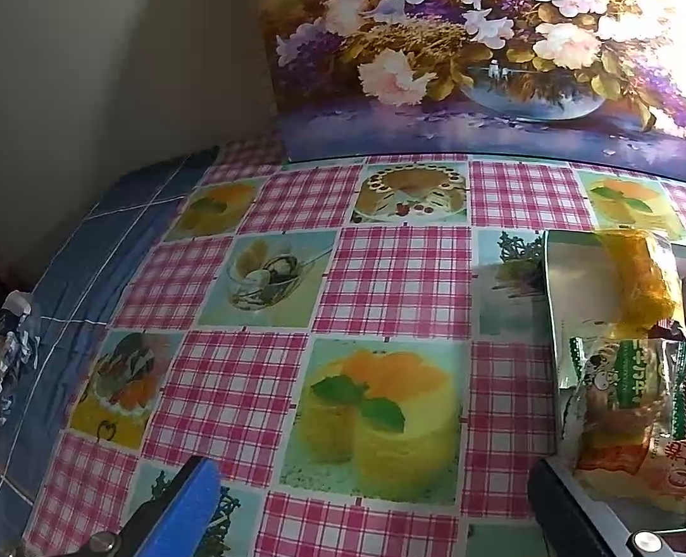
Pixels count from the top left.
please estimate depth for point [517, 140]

Somewhere near 40.9 centimetres.

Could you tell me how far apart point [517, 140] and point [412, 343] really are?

29.5 centimetres

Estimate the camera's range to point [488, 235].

Looks like 33.5 centimetres.

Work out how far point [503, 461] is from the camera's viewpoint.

Looks like 20.2 centimetres.

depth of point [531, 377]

23.4 centimetres or so.

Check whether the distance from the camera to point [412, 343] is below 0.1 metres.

no

